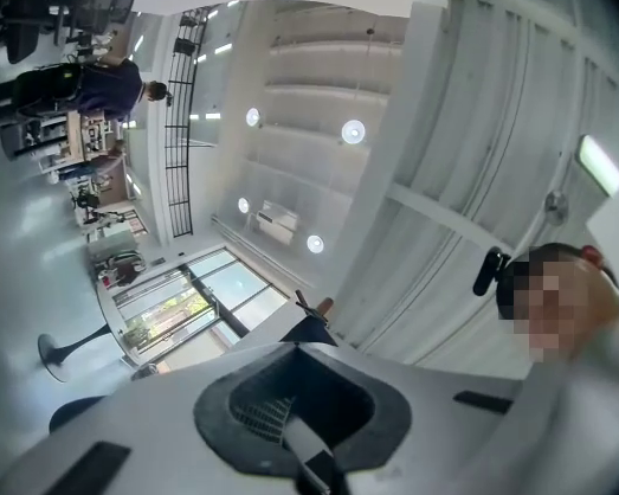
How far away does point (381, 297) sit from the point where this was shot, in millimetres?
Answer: That's 1842 mm.
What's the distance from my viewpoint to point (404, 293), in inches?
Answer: About 66 in.
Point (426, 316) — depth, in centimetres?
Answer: Looks like 161 cm.
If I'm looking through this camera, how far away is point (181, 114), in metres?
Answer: I'd say 4.09 m.
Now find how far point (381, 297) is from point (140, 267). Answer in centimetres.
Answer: 623 cm
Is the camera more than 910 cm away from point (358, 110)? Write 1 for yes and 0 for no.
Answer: 0
